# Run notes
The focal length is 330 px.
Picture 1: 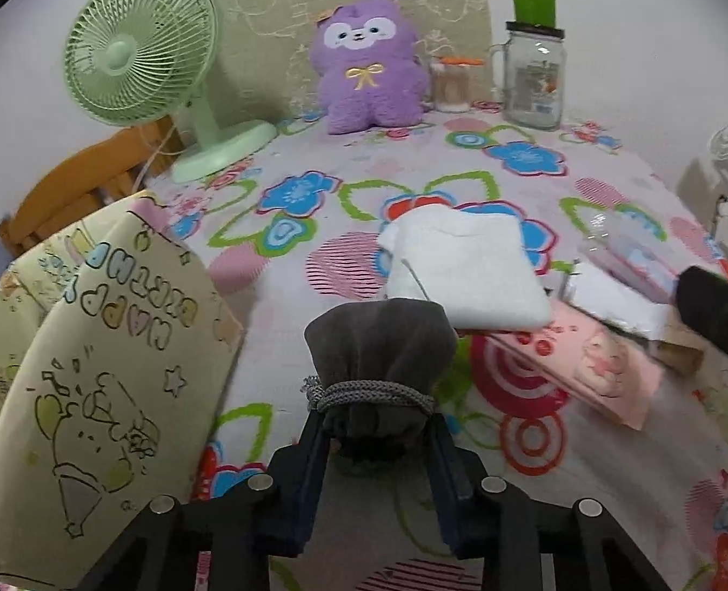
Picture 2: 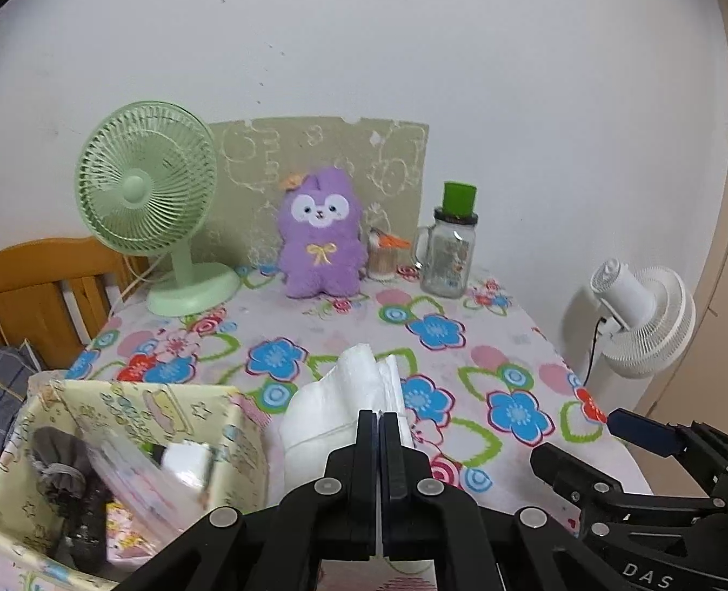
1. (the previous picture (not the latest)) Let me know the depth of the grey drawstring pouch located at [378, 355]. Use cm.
11.2 centimeters
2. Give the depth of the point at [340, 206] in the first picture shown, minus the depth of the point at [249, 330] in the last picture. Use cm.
-18.3 centimeters
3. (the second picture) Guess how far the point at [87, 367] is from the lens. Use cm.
33.5 centimeters
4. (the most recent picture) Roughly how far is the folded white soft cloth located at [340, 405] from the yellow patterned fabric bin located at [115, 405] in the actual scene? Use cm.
19.2 centimeters
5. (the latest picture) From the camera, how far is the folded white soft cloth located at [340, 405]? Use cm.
14.3 centimeters
